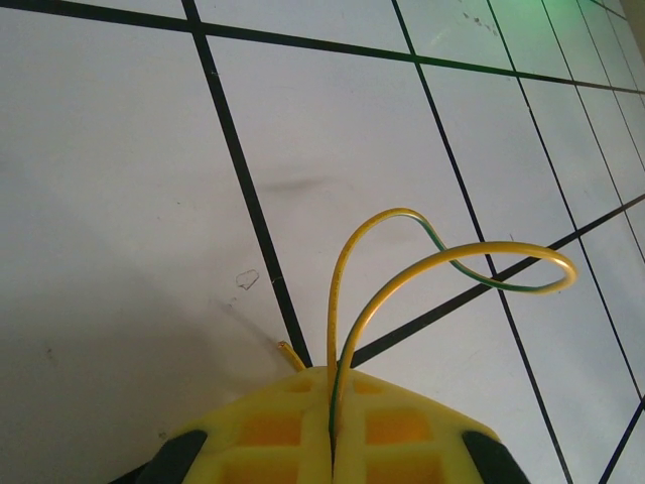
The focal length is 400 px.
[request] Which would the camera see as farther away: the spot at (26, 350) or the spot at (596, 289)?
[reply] The spot at (596, 289).
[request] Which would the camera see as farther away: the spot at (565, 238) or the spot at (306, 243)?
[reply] The spot at (565, 238).
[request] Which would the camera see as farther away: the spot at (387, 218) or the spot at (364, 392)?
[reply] The spot at (387, 218).
